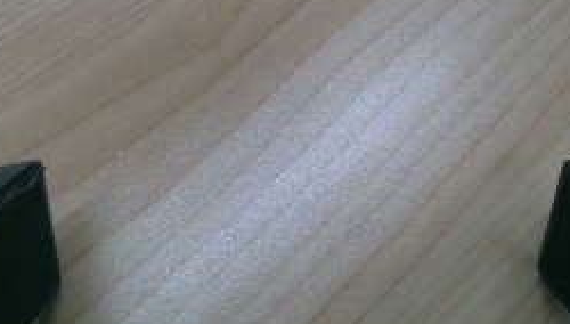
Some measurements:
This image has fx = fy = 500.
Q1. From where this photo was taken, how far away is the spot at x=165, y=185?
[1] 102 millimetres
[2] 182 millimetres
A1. 1

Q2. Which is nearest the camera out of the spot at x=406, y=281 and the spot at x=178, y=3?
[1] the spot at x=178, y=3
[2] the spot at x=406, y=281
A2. 2

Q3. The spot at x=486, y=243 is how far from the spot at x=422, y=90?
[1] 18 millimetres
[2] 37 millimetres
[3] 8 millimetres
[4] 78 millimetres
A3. 2

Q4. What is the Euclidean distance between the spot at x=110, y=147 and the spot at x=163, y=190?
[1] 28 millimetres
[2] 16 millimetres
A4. 2

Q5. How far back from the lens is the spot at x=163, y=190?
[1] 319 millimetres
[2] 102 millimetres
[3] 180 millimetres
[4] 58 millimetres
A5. 2

